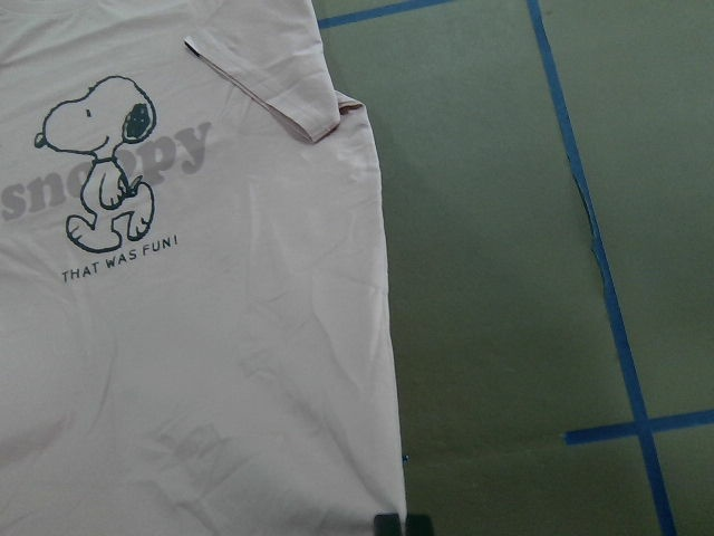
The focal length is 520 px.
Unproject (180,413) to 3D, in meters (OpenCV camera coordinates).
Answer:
(-0.129, 0.106, 0.372)

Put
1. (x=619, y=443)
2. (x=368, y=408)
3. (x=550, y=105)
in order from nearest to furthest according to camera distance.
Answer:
1. (x=368, y=408)
2. (x=619, y=443)
3. (x=550, y=105)

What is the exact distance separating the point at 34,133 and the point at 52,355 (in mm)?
213

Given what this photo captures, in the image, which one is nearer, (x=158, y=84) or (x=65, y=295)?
(x=65, y=295)

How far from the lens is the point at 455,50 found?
18.39 inches

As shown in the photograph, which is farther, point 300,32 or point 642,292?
point 300,32

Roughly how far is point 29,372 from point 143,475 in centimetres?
12.7

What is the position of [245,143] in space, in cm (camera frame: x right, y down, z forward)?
(-9.5, -10.4, 43.8)

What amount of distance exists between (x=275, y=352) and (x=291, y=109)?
206 millimetres

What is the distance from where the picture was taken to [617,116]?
438 mm

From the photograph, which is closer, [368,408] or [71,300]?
[368,408]

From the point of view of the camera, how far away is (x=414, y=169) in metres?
0.447

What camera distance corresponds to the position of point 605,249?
0.415 meters

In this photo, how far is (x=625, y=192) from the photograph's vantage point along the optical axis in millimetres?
423

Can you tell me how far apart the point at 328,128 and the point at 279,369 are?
0.200 m

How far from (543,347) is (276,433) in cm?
21.4

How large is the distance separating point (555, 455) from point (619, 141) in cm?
26.1

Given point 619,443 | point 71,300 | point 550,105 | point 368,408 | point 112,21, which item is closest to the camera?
point 368,408

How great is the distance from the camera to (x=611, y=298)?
40.6 cm

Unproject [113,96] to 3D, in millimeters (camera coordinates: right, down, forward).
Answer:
(-225, -156, 473)

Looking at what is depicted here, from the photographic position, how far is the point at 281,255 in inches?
15.66

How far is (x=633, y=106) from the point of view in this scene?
0.438 m

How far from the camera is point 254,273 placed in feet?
1.305
